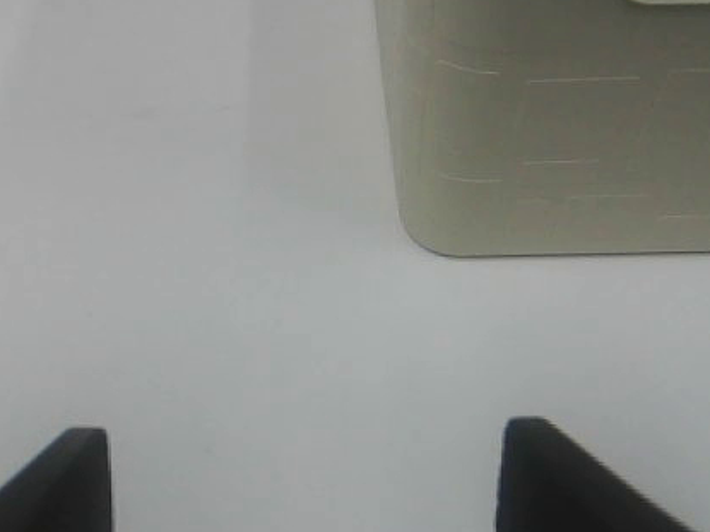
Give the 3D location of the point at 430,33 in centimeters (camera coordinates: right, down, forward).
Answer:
(3.2, -9.9, 36.9)

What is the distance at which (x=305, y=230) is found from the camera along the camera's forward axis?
1.583ft

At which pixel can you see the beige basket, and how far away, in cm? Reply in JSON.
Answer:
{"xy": [570, 103], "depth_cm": 38.5}

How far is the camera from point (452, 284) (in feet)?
1.514

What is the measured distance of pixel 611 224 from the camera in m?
0.455

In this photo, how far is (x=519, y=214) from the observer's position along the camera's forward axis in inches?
17.45

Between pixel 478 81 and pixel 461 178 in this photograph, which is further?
pixel 461 178

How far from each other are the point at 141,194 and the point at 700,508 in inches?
12.99

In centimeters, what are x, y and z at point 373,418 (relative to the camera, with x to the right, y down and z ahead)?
(0.9, 7.2, 40.7)

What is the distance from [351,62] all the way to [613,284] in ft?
0.762

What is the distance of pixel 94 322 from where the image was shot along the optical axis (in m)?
0.435

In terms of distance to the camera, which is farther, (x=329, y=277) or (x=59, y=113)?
(x=59, y=113)

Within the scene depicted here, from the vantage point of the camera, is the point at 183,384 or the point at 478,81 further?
the point at 183,384

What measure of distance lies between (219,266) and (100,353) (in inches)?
3.16

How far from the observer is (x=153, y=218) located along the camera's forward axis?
0.483m

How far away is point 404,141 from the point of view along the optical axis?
43.9 cm

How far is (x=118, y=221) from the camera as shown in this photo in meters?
0.480

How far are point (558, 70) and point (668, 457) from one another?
0.597 feet
